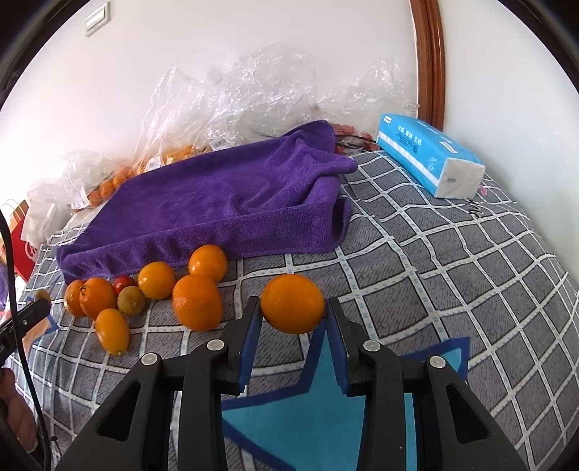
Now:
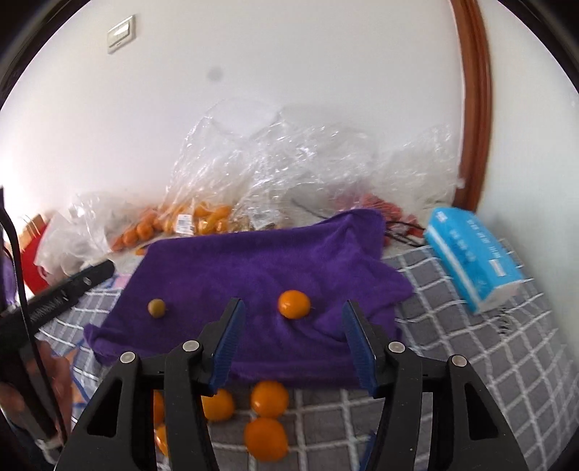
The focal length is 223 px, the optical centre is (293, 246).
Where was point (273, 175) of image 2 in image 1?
[229, 105]
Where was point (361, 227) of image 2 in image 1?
[312, 138]
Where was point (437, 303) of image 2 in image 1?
[390, 185]
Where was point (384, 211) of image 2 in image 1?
[337, 128]
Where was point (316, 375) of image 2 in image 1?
[252, 230]
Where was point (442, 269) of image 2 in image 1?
[394, 162]
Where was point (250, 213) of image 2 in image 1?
[211, 141]
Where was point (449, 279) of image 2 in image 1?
[402, 169]
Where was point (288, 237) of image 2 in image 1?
[243, 152]
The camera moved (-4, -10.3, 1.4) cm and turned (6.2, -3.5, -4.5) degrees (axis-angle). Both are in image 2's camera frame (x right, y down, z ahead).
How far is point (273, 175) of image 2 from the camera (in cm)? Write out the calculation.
Same point in image 1: (229, 105)
Lens distortion: too large to triangulate
Depth ≈ 33.3 cm
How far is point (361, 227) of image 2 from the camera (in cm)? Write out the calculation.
Same point in image 1: (312, 138)
Lens distortion: too large to triangulate
Depth ≈ 32.0 cm
